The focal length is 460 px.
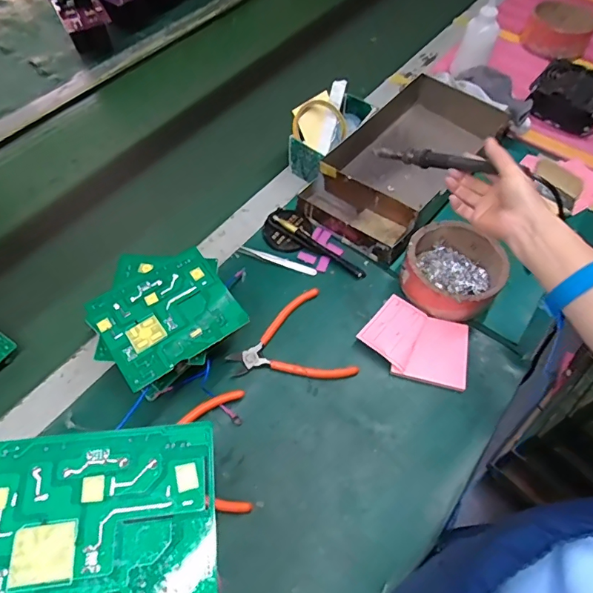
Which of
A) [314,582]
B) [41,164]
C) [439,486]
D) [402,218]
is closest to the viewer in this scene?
[314,582]

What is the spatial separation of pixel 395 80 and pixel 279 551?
2.528 ft

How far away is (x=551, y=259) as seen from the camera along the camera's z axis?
42.2cm

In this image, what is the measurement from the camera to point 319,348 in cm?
55.3

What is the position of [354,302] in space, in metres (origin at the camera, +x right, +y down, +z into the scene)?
(0.075, 0.007, 0.591)

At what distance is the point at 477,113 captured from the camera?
0.703 metres

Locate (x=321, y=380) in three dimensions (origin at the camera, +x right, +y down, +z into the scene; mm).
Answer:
(29, 98, 533)

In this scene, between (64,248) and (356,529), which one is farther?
(64,248)

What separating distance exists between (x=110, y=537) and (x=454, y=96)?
73.7 cm

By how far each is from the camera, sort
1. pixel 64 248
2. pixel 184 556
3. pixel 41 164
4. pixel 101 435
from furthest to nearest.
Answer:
pixel 41 164 → pixel 64 248 → pixel 101 435 → pixel 184 556

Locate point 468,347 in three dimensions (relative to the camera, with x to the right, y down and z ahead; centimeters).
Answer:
(20.8, 6.2, 55.3)

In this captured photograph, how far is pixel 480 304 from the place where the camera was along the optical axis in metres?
0.538

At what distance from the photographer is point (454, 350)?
54.4cm

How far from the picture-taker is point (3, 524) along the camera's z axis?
0.257m

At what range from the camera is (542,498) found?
101.7 cm

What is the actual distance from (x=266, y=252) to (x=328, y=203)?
4.82 inches

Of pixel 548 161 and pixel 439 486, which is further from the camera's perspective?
pixel 548 161

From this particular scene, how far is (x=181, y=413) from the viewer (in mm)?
502

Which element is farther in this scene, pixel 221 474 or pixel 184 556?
pixel 221 474

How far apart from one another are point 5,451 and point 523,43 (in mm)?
1033

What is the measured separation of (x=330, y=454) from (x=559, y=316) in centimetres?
26.6

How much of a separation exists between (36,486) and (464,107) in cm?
73.2

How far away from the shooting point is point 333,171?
62.2 cm
